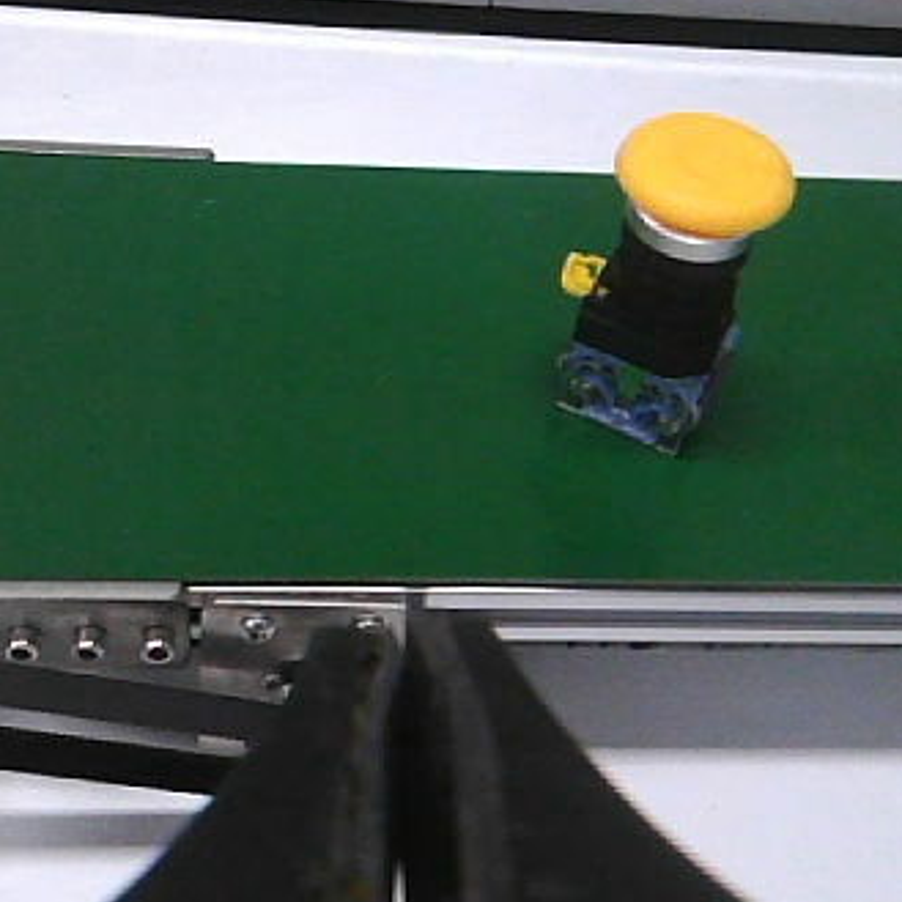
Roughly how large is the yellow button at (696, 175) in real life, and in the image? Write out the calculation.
Actual size ≈ 3.7 cm
Edge pixels: (618, 175), (793, 175)
Size in pixels = 793 - 618 = 175 px
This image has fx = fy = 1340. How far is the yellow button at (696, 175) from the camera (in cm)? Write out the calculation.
Depth = focal length × actual size / size in pixels = 1340 × 3.7 / 175 = 28.3 cm
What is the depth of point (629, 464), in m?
0.32
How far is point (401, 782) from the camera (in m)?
0.11
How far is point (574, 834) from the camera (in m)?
0.08
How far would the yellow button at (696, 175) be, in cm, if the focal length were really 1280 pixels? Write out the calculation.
Depth = focal length × actual size / size in pixels = 1280 × 3.7 / 175 = 27.1 cm
